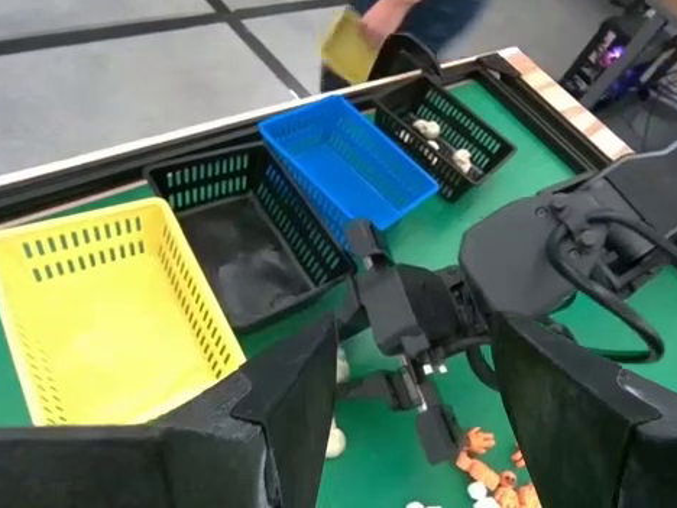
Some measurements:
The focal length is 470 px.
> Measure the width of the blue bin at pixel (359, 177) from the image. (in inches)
About 6.0 inches.
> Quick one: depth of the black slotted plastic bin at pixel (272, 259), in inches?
About 16.6 inches.
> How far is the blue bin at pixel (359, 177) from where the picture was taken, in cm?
About 52.4 centimeters.
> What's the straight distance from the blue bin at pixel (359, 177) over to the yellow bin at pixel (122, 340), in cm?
About 29.2 centimeters.
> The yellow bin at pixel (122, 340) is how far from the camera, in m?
About 0.335 meters.
